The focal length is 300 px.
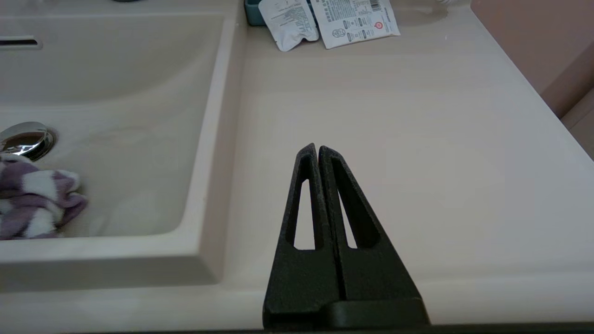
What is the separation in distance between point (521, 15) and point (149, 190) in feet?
2.315

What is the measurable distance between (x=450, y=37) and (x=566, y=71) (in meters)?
0.452

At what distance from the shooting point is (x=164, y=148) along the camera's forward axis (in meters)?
0.375

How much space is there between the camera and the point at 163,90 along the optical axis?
439mm

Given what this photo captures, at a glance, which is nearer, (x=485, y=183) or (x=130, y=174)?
(x=485, y=183)

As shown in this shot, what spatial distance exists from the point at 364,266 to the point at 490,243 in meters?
0.244

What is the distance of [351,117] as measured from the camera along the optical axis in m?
0.354

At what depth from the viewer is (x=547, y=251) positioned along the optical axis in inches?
10.02

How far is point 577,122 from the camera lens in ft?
2.471

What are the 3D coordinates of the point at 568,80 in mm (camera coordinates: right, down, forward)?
(650, -214, 699)

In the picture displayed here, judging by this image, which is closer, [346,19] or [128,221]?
[128,221]

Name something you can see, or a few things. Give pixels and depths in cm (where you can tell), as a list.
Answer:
- chrome drain plug (25,139): 40.4 cm
- beige sink basin (116,92): 44.5 cm
- towel (32,204)
- counter (395,139): 33.2 cm

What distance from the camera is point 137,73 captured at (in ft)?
1.412

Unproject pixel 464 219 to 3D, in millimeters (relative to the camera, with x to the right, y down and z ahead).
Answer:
(155, 47, 274)

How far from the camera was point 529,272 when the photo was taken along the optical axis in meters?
0.244

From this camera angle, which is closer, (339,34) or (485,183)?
(485,183)

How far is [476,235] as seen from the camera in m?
0.264

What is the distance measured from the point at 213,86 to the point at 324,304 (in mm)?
288
